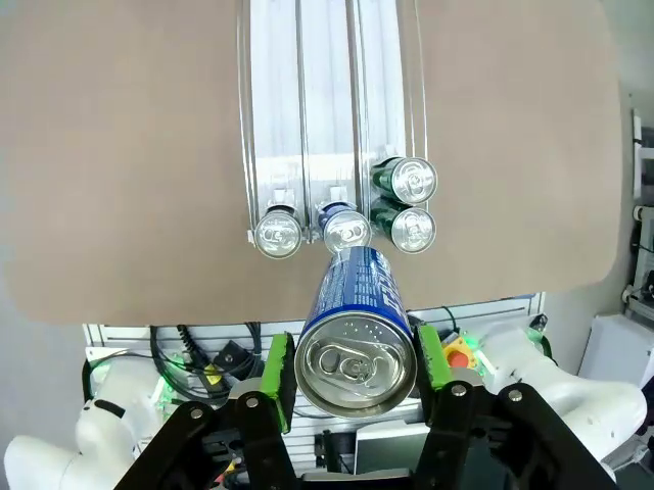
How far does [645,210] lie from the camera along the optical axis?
4.905 feet

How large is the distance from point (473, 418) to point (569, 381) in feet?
2.041

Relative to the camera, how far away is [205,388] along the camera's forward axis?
708 millimetres

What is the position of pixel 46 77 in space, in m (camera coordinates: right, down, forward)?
(-0.456, -0.281, 0.431)

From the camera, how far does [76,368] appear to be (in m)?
1.446

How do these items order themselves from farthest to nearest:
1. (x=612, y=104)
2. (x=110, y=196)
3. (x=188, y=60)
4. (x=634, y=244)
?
(x=634, y=244)
(x=612, y=104)
(x=110, y=196)
(x=188, y=60)

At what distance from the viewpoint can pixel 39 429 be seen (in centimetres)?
150.8

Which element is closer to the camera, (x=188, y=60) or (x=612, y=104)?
(x=188, y=60)

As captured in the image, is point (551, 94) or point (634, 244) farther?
point (634, 244)

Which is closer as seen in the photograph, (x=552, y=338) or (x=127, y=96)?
(x=127, y=96)

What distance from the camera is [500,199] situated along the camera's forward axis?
21.48 inches

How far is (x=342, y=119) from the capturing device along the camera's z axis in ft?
1.615

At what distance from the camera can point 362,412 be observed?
13.6 cm

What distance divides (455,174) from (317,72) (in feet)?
0.825

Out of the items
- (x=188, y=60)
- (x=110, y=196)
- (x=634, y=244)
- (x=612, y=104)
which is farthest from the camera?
(x=634, y=244)

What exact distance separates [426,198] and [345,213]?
0.300ft

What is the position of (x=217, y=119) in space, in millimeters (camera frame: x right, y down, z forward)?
(-152, -180, 480)

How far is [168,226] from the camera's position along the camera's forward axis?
510mm

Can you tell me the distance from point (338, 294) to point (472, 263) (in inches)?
18.67

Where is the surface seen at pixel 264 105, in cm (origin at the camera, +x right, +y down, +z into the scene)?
(-8.4, -19.7, 47.7)

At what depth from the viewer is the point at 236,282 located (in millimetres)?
539

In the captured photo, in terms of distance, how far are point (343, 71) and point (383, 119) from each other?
0.089m

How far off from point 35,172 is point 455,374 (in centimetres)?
65.2
